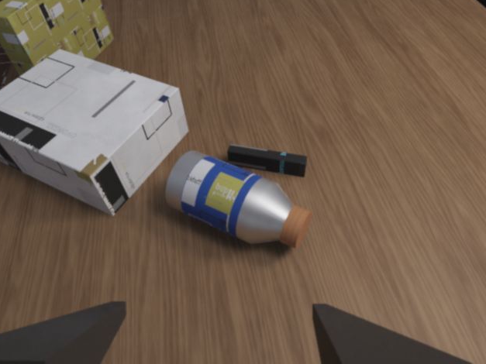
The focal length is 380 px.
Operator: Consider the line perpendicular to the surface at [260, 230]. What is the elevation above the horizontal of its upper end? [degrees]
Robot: Approximately 20°
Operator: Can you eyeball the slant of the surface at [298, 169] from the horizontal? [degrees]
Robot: Approximately 90°
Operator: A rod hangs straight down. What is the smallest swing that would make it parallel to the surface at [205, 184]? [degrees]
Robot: Approximately 65°
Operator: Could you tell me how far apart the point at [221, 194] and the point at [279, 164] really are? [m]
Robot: Approximately 0.08 m
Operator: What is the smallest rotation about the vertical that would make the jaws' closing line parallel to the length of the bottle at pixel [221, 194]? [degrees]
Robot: Approximately 27°
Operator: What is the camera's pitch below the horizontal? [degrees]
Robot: Approximately 52°
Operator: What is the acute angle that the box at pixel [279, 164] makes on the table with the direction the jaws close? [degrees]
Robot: Approximately 13°
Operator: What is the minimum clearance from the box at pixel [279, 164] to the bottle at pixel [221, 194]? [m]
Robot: Approximately 0.02 m
